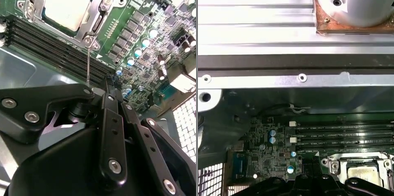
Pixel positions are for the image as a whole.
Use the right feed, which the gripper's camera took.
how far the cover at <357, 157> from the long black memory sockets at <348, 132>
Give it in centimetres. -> Somewhere around 3.4 cm.
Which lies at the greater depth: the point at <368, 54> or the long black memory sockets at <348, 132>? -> The long black memory sockets at <348, 132> is the more distant one.
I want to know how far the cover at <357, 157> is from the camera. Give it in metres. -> About 0.216 m from the camera.
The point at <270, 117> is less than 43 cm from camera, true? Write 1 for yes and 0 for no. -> 1
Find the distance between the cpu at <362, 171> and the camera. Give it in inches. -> 8.1 in.
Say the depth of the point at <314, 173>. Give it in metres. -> Roughly 0.121 m.
